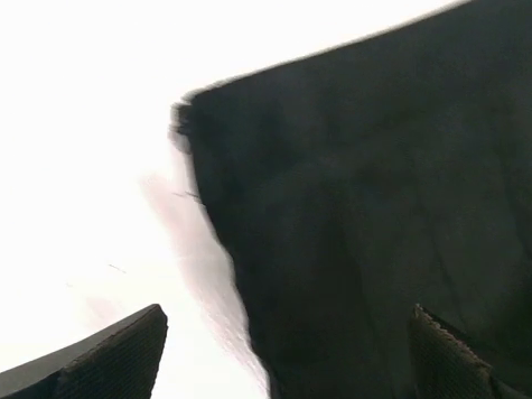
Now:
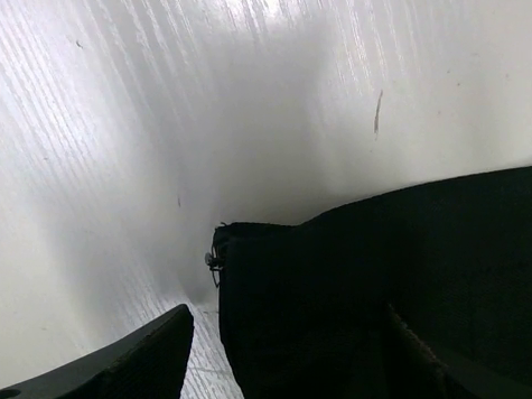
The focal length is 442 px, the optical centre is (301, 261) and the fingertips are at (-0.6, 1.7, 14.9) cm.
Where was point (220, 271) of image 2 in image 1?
[188, 136]
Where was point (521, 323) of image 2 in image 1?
[453, 158]
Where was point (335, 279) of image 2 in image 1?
[287, 139]
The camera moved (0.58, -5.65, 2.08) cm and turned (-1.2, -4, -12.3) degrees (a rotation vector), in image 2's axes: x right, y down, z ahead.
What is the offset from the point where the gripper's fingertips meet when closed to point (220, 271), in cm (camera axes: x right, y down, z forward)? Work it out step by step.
Same point in image 1: (188, 136)
Lens distortion: small
Without the rotation = (188, 136) rotated by (1.2, 4, 12.3) degrees = (249, 110)
Parallax in y = 110 − 271 = -161 px
Pixels from centre = 110 − 261 = -151 px
Depth = (focal length × move down − pixels from centre × move ahead) ÷ parallax = (442 × (-5.65) − (-151) × 2.08) ÷ (-161) = (-2497.3 − (-314.08)) ÷ (-161) = -2183.22 ÷ (-161) = 13.6 cm
Right of the camera = (x − centre x) × depth ÷ focal length = (220 − 301) × 13.6 ÷ 442 = -2.5 cm
Down from the camera = (y − centre y) × depth ÷ focal length = (271 − 261) × 13.6 ÷ 442 = 0.3 cm
From the fingertips = (right, down, depth) − fingertips = (-2.5, 0.3, 13.6) − (-0.6, 1.7, 14.9) = (-1.9, -1.4, -1.3) cm
If I closed now, would that point be between the fingertips? no
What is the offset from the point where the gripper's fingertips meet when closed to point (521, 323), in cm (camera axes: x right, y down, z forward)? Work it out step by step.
Same point in image 1: (453, 158)
Lens distortion: small
Without the rotation = (453, 158) rotated by (1.2, 4, 12.3) degrees = (509, 185)
Parallax in y = 185 − 323 = -138 px
Pixels from centre = 185 − 261 = -76 px
Depth = (focal length × move down − pixels from centre × move ahead) ÷ parallax = (442 × (-5.65) − (-76) × 2.08) ÷ (-138) = (-2497.3 − (-158.08)) ÷ (-138) = -2339.22 ÷ (-138) = 17.0 cm
Right of the camera = (x − centre x) × depth ÷ focal length = (521 − 301) × 17.0 ÷ 442 = 8.5 cm
Down from the camera = (y − centre y) × depth ÷ focal length = (323 − 261) × 17.0 ÷ 442 = 2.4 cm
From the fingertips = (right, down, depth) − fingertips = (8.5, 2.4, 17.0) − (-0.6, 1.7, 14.9) = (9.1, 0.7, 2.1) cm
If I closed now, would that point be between the fingertips? no
